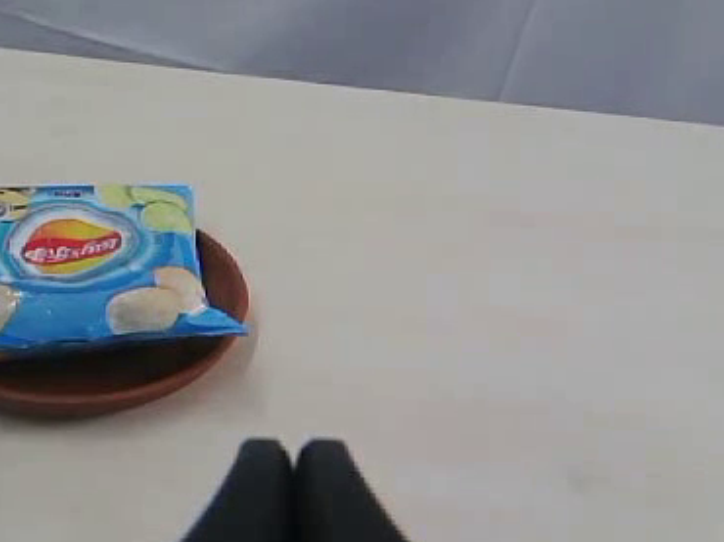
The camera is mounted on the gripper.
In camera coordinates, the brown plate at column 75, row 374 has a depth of 15 in.
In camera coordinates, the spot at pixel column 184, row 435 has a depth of 15 in.
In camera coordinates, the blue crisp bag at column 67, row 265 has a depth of 15 in.
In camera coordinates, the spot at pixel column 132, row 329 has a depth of 14 in.
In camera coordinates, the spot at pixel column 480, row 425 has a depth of 16 in.
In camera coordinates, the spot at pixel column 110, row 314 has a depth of 14 in.
